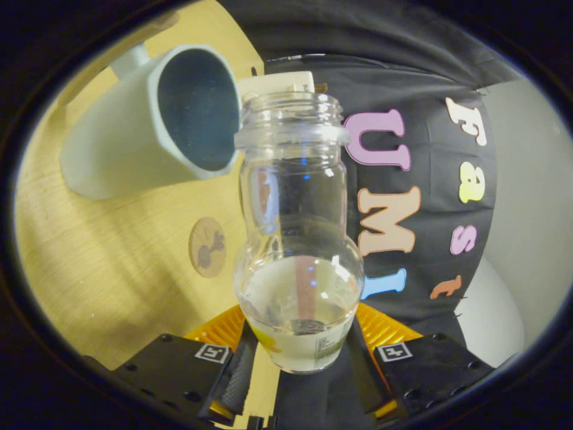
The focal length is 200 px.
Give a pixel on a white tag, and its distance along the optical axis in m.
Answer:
(277,83), 0.286 m

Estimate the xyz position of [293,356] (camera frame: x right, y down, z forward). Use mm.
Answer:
(1, 94, 86)

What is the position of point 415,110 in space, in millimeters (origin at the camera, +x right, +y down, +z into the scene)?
(607, -605, 671)

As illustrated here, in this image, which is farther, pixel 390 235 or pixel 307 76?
pixel 390 235

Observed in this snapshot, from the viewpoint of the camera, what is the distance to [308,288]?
73 mm

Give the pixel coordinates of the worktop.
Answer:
(116, 251)

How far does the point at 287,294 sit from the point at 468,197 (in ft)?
3.875

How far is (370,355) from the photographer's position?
0.062 meters

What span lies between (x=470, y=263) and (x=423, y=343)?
52.53 inches

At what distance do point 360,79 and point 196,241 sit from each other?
100.3cm

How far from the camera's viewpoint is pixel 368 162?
2.437 ft

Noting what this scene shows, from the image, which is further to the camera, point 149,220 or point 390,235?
point 390,235

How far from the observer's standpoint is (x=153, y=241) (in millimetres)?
168

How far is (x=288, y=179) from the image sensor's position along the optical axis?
6.9 centimetres

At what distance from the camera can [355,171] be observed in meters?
0.754

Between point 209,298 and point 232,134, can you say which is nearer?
point 232,134

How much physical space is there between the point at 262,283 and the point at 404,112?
40.16 inches

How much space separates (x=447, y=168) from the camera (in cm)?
70.6

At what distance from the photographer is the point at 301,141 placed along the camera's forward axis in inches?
2.51
